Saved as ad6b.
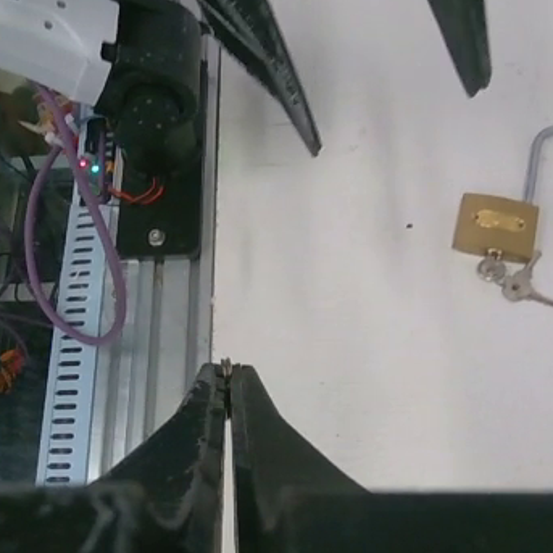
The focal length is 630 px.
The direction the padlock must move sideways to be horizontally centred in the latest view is left.
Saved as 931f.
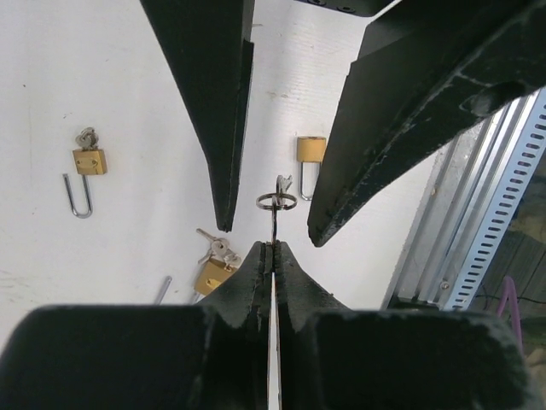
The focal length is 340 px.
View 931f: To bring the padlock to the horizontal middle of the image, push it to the right.
